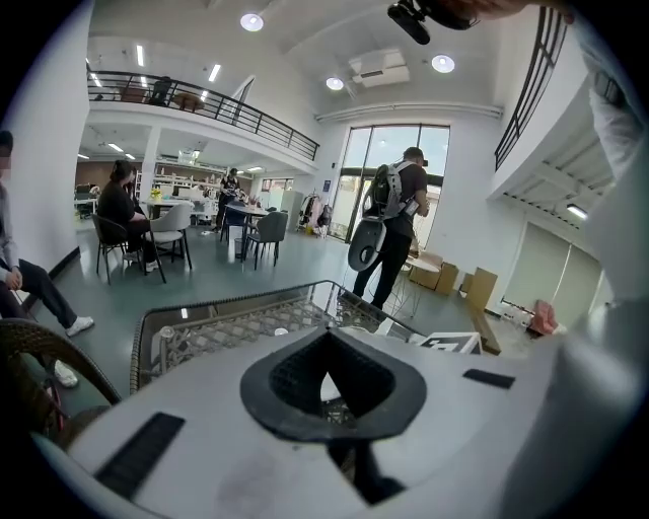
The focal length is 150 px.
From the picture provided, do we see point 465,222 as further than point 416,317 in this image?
Yes

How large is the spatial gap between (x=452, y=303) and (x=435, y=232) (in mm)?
1903

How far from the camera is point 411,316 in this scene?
5.598ft

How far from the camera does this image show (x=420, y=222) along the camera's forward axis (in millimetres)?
3814

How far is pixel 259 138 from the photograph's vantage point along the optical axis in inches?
135.66

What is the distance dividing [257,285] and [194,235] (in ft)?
7.27

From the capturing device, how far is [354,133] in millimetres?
4743

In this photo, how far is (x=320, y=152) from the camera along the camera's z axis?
17.446 feet

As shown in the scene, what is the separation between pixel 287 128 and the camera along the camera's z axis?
4.16 m

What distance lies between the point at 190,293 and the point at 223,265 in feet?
2.44

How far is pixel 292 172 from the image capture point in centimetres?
605.7

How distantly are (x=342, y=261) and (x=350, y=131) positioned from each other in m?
4.99

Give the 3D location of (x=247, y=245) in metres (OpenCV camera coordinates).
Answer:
(-1.153, -0.148, 2.122)

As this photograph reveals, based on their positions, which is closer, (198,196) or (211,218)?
(198,196)

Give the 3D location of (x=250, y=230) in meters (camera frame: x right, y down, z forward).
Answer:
(-1.383, -0.466, 2.647)

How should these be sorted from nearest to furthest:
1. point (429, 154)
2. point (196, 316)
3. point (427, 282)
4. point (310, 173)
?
point (196, 316) < point (427, 282) < point (429, 154) < point (310, 173)

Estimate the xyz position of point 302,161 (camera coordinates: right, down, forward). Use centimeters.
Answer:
(-81.5, -332.4, 487.2)

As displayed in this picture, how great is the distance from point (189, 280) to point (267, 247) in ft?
5.73

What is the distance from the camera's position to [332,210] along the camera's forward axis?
5.08m

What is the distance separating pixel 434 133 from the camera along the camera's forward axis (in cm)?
313.2

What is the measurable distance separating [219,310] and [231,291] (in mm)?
1307

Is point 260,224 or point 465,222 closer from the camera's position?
point 260,224

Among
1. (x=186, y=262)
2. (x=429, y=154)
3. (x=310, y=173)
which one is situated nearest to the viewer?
(x=186, y=262)
